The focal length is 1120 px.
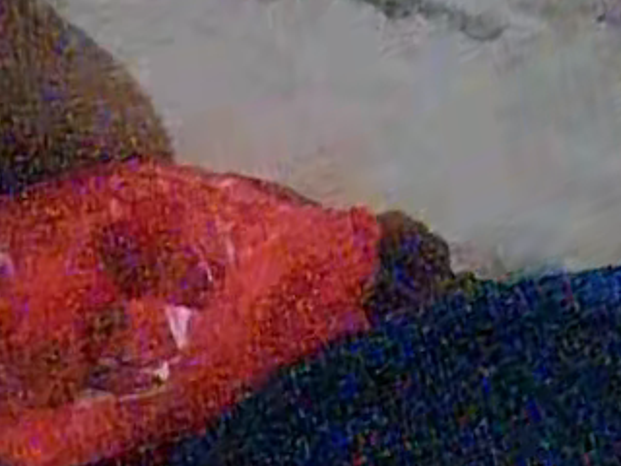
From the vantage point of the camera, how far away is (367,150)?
2.175ft

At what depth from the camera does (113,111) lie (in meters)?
0.607

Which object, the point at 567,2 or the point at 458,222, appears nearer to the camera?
the point at 567,2

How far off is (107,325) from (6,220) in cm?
8.6

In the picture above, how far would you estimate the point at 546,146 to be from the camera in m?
0.621

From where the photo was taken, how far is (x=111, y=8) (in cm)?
61.7

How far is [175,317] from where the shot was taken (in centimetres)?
64.5

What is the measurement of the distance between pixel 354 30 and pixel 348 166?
3.81 inches

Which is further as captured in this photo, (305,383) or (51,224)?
(51,224)

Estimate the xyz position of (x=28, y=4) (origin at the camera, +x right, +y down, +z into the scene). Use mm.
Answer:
(-154, -124, 611)

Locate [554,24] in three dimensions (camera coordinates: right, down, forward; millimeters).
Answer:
(122, -104, 569)

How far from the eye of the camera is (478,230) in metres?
0.668

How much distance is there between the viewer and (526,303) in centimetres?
58.3

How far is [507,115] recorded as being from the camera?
0.621 meters

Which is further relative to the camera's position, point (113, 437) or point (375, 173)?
point (375, 173)

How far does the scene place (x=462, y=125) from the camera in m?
0.630

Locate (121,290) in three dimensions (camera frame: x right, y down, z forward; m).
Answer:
(-0.109, 0.033, 0.643)

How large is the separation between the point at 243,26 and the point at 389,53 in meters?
0.085

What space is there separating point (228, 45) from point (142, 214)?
10.8cm

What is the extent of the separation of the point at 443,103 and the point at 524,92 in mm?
45

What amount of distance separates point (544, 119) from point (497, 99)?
2.7cm
